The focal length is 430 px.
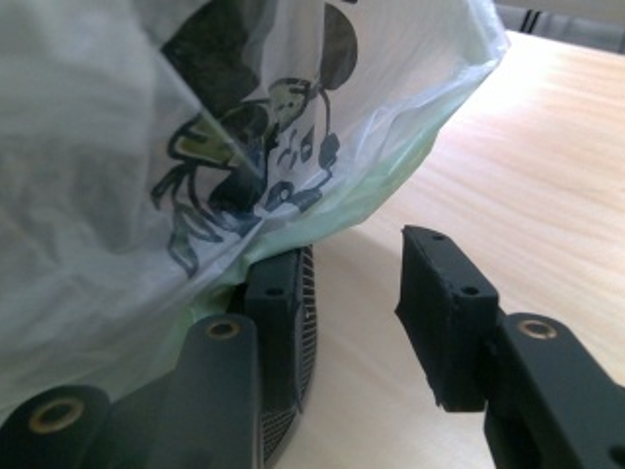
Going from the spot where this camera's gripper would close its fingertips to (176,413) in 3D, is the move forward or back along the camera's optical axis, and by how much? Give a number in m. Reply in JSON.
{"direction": "back", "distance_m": 0.061}

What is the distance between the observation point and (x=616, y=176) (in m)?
0.278

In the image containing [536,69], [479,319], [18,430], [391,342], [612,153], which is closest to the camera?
[18,430]

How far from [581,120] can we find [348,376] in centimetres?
26.9

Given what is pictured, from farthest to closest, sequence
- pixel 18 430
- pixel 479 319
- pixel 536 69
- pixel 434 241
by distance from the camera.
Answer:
pixel 536 69 > pixel 434 241 > pixel 479 319 > pixel 18 430

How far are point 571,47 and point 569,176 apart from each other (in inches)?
7.35

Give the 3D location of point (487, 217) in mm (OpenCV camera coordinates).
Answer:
(111, -11, 268)

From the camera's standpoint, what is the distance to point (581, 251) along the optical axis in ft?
0.800

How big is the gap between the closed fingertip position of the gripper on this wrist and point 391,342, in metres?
0.123

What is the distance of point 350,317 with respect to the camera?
0.233 m

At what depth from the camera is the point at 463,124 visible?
0.335 m

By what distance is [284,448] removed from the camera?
19.3cm

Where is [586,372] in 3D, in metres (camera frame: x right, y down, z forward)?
(0.040, 0.020, 0.060)

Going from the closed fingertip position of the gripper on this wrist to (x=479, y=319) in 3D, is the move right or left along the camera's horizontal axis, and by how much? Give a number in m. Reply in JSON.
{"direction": "right", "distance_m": 0.021}

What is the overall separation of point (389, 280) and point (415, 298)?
0.152 meters

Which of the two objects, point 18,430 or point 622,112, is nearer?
point 18,430

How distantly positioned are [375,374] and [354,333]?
2.5cm

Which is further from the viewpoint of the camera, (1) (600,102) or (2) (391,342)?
(1) (600,102)

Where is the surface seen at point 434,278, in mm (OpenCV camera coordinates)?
(24, 9, 85)

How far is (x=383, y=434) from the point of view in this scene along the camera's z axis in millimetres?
192

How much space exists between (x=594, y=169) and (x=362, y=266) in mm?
177

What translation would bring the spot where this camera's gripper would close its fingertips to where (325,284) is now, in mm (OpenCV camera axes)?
(-2, 23, 138)

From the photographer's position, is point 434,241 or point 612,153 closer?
point 434,241

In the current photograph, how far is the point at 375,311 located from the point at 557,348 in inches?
6.70

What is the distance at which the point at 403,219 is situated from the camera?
10.87 inches

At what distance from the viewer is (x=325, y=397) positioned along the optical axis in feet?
0.676

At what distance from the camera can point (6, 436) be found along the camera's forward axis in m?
0.051
